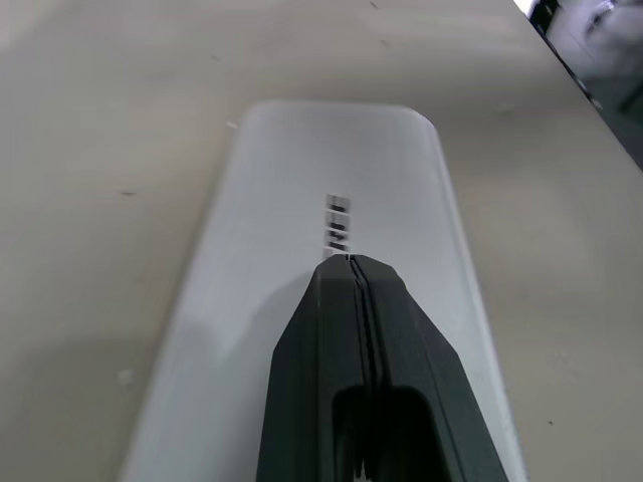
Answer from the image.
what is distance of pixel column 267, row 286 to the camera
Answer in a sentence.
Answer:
Pixel column 267, row 286 is at a depth of 4.1 inches.
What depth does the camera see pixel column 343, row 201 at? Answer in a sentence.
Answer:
From the viewpoint of this photo, pixel column 343, row 201 is 4.9 inches away.
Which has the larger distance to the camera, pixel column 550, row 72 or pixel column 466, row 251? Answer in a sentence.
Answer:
Depth comparison of pixel column 550, row 72 and pixel column 466, row 251: the farther is pixel column 550, row 72.
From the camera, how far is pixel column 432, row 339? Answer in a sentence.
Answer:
The depth of pixel column 432, row 339 is 2.6 inches.
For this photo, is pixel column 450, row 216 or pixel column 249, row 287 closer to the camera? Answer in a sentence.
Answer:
Depth-wise, of pixel column 450, row 216 and pixel column 249, row 287, the nearer is pixel column 249, row 287.
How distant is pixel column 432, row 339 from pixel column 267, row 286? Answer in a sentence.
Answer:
The distance of pixel column 267, row 286 from pixel column 432, row 339 is about 2.0 inches.
